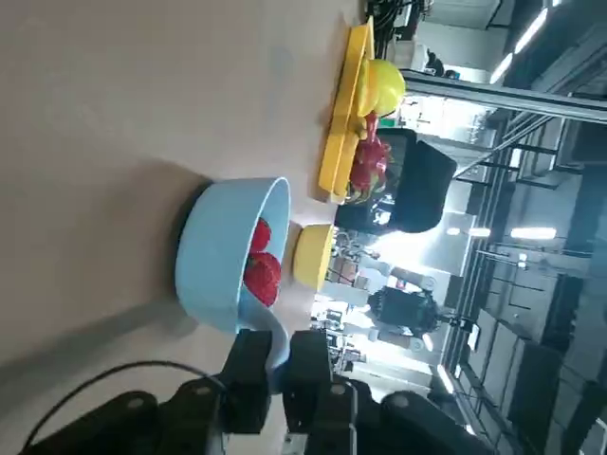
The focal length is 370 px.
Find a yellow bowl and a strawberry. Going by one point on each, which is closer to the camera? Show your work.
Yellow bowl: pixel (313, 250), depth ≈ 57.8 cm
Strawberry: pixel (262, 272), depth ≈ 25.0 cm
Comparison: 25.0 < 57.8
Answer: strawberry
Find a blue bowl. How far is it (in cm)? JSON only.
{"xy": [226, 212], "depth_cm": 21.0}
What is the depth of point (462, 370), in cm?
659.2
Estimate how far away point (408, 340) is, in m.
2.530
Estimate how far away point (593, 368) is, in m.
3.788
